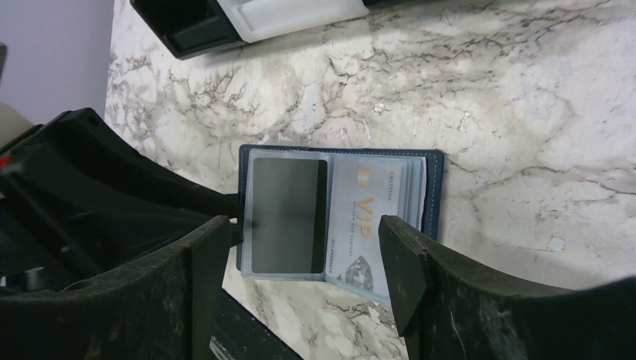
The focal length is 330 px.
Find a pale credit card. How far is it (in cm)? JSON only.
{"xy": [367, 176], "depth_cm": 21.7}
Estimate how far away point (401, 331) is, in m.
0.118
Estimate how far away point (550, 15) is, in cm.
16.2
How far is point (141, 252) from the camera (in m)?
0.195
